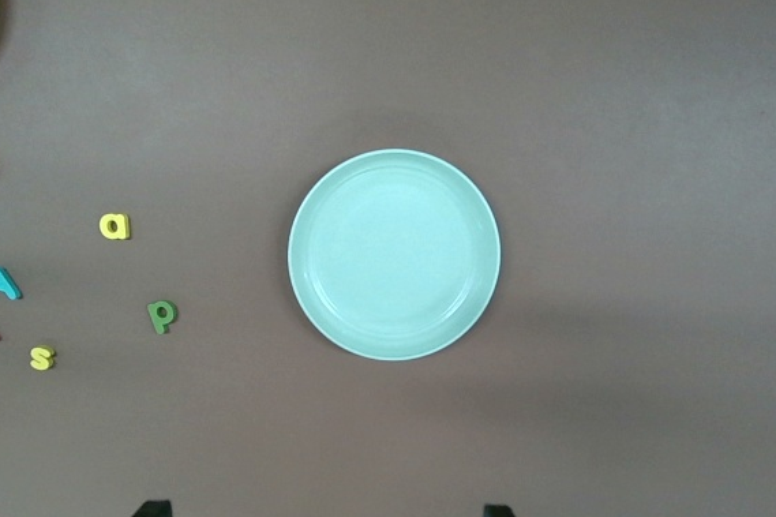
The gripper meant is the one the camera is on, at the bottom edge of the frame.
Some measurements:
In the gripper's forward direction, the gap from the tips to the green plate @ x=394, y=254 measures 0.36 meters.
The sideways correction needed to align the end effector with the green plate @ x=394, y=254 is 0.04 meters to the right.
